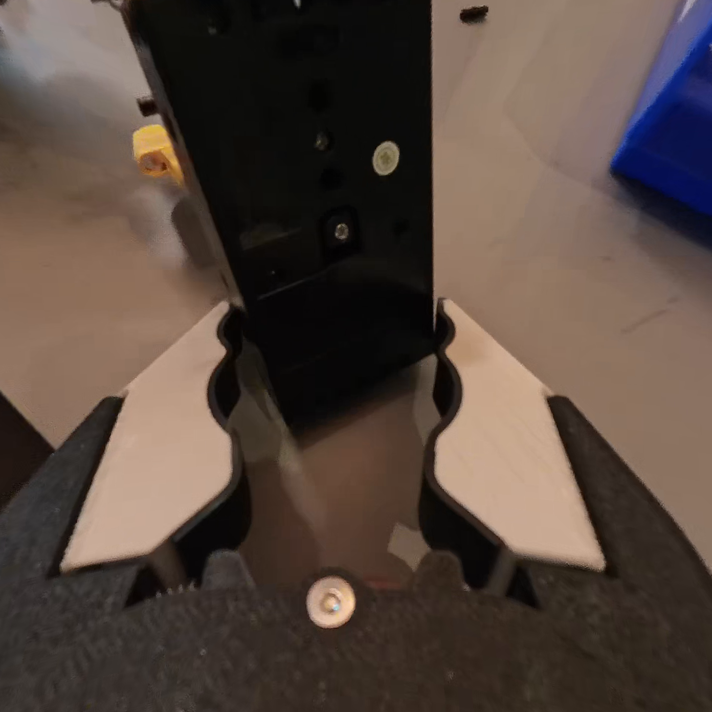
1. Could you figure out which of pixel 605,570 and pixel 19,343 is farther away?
pixel 19,343
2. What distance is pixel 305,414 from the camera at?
13.3 cm
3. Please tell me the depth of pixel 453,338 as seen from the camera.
11.4 cm
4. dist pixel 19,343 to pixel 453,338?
14.9 cm
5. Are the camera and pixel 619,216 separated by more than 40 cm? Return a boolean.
false
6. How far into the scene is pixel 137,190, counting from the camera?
17.0 cm
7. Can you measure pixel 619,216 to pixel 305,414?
17.8 cm
